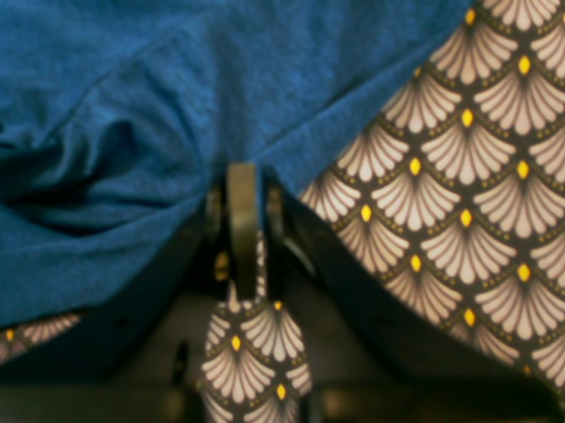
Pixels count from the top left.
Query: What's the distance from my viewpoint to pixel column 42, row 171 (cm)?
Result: 14.0 centimeters
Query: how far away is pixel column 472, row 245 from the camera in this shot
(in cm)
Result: 13.7 centimeters
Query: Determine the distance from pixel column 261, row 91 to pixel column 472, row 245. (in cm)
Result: 10.8 centimeters
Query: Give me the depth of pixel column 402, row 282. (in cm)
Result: 13.9 centimeters
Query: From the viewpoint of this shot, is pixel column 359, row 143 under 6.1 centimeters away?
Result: nope
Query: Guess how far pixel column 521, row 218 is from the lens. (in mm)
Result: 135 millimeters
